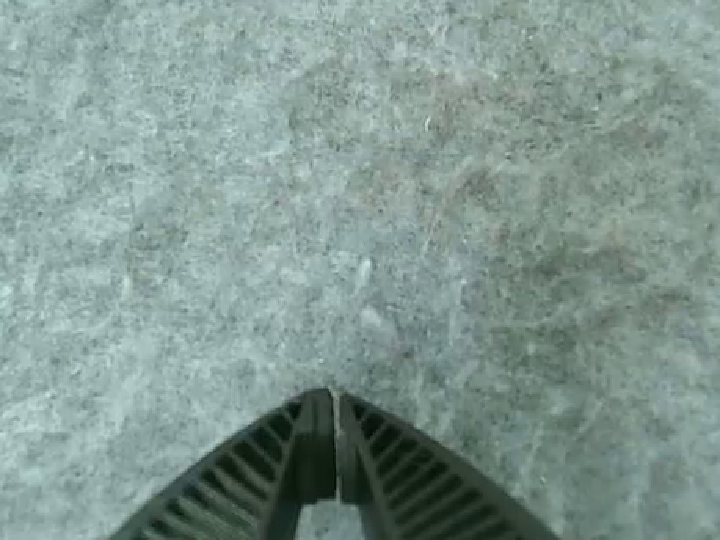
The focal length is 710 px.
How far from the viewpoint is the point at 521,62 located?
0.177 metres

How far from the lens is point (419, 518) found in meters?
0.095

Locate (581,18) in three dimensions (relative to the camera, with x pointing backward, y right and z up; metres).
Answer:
(-0.179, 0.055, 0.063)

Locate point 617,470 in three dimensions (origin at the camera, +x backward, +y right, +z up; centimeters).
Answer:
(-15.7, 5.7, -4.4)

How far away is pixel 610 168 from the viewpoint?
0.561ft

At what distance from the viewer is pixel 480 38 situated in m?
0.179

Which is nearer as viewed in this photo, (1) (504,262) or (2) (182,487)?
(2) (182,487)

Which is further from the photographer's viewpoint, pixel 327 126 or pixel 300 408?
pixel 327 126

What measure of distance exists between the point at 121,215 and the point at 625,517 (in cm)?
13.4

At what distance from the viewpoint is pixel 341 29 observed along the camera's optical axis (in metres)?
0.180

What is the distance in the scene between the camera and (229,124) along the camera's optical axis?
176 millimetres

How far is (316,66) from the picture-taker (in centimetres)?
17.8

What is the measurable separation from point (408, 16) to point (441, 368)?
0.288ft

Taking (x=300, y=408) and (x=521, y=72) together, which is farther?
(x=521, y=72)

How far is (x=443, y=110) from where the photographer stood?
0.575 ft

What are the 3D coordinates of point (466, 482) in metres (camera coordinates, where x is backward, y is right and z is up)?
(-0.100, 0.015, -0.030)

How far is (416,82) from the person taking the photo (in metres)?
0.177

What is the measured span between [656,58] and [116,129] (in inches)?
5.24

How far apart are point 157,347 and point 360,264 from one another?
0.166ft

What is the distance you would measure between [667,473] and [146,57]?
15.7 centimetres

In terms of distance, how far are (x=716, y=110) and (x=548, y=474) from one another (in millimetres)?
97
